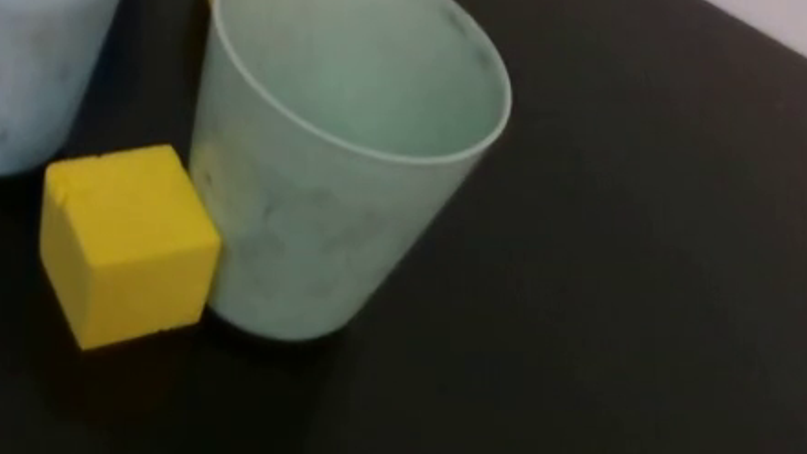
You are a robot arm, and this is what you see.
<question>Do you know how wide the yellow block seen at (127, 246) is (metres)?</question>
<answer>About 0.051 metres</answer>
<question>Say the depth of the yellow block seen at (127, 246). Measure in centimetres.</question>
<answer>About 29.1 centimetres</answer>
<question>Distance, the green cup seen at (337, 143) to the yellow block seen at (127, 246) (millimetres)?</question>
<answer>About 65 millimetres</answer>
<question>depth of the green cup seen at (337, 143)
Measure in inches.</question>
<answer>About 10.2 inches</answer>
